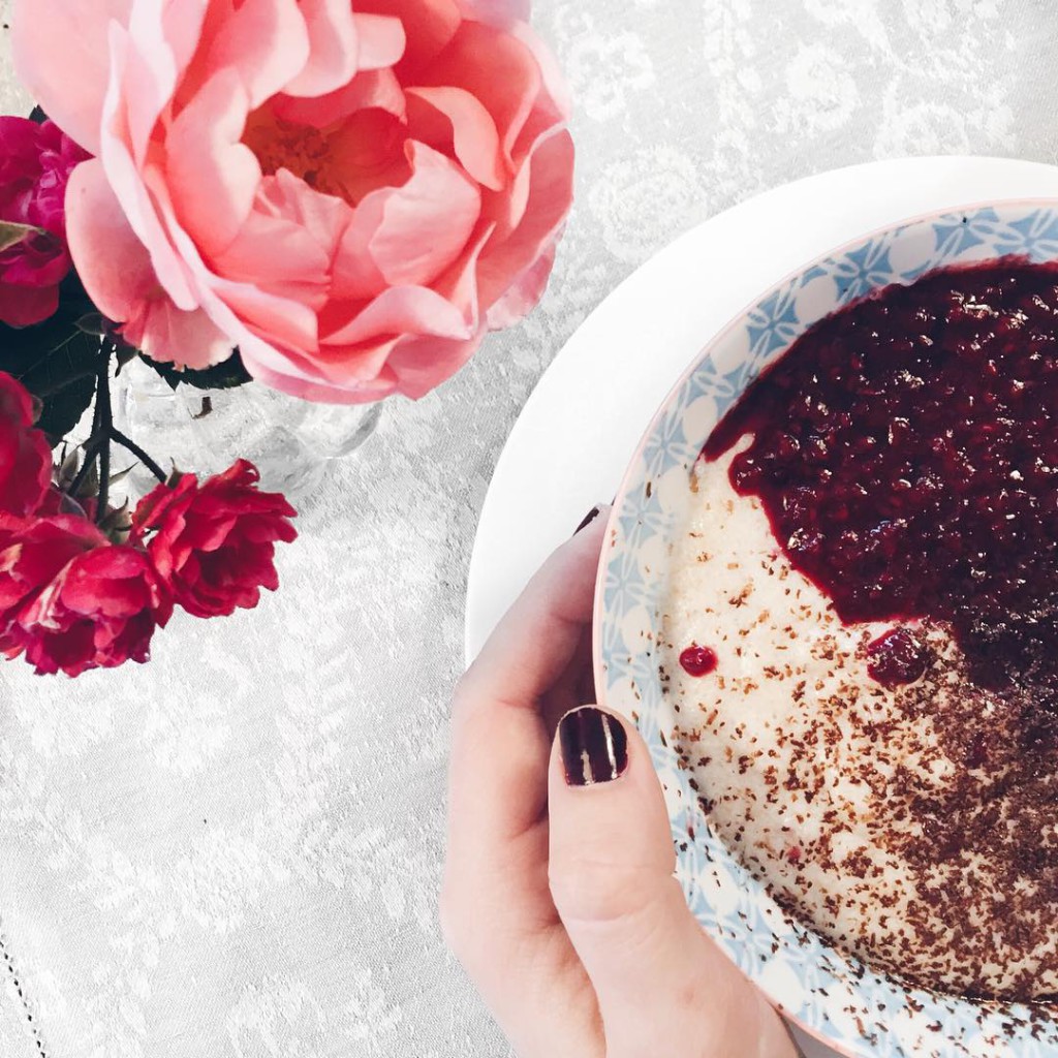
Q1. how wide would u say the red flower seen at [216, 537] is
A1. 3.1 centimeters.

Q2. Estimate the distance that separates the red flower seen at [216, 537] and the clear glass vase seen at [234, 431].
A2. 13.3 centimeters.

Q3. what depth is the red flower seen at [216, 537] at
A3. 30.6 centimeters.

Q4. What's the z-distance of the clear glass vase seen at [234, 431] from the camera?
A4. 43.4 centimeters.

